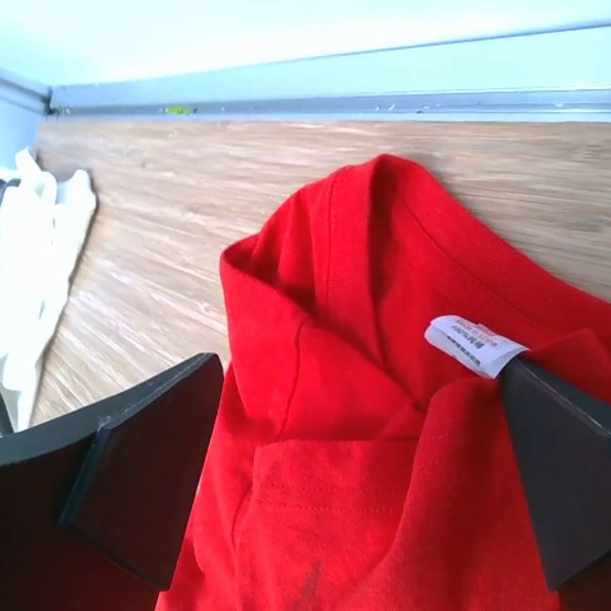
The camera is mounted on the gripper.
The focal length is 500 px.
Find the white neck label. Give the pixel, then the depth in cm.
(472, 344), 14 cm
